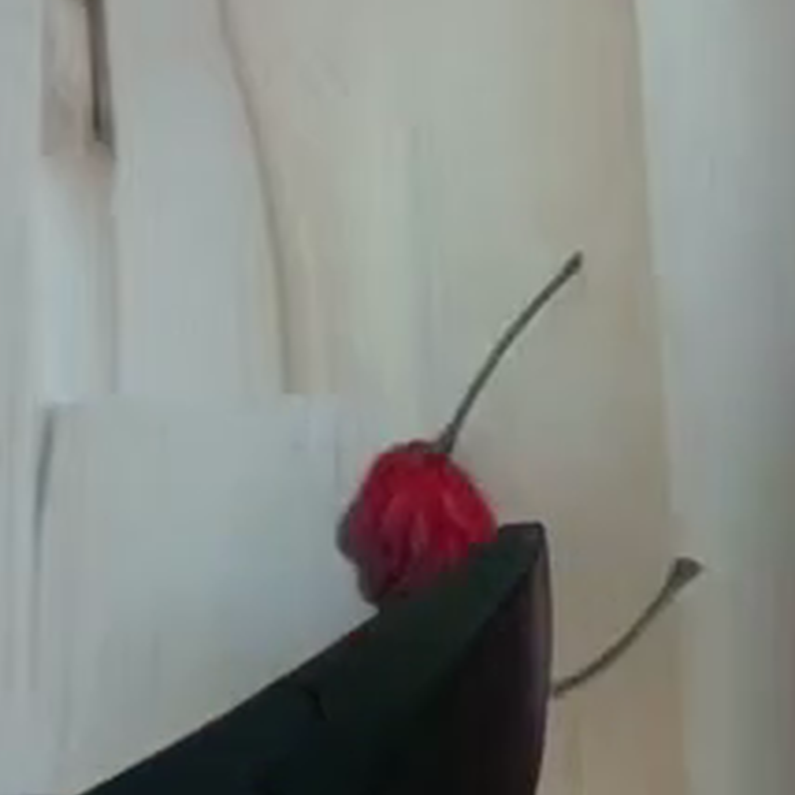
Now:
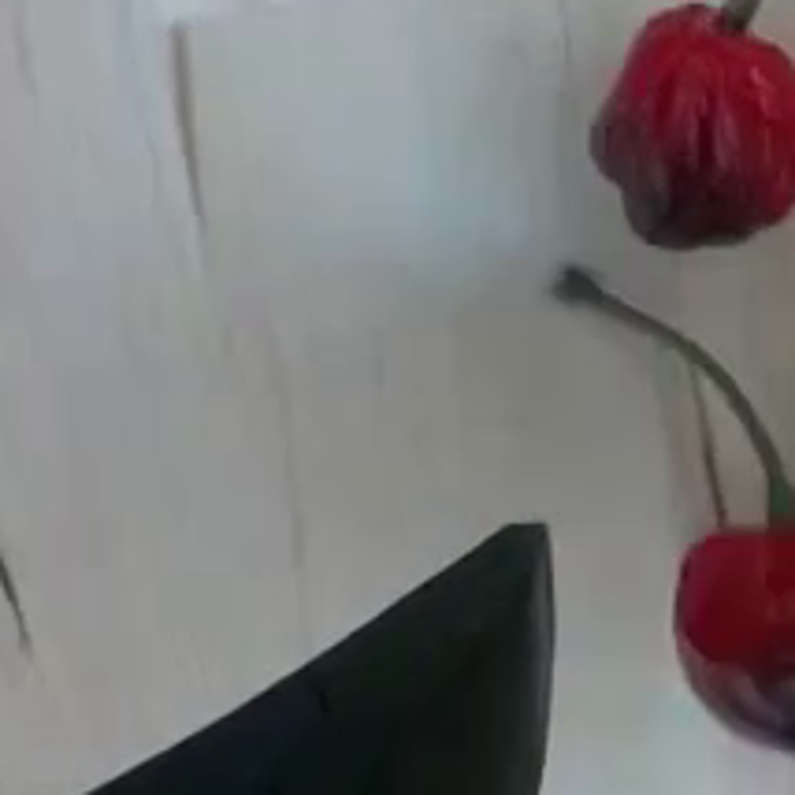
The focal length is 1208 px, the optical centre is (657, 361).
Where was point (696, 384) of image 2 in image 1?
hidden
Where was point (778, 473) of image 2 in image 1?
hidden
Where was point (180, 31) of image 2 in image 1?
[53, 413]
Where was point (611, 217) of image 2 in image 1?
[346, 584]
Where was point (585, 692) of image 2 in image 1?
out of view
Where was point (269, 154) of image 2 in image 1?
[101, 507]
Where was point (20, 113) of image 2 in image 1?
out of view
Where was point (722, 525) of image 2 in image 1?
out of view
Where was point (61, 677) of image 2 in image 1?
out of view
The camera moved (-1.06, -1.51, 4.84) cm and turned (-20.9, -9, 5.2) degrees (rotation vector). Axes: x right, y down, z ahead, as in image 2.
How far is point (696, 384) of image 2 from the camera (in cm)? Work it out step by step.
Match in image 1: hidden, so can't triangulate
Estimated depth ≈ 12.2 cm
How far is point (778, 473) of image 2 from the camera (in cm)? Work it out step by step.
Match in image 1: hidden, so can't triangulate
Estimated depth ≈ 12.3 cm
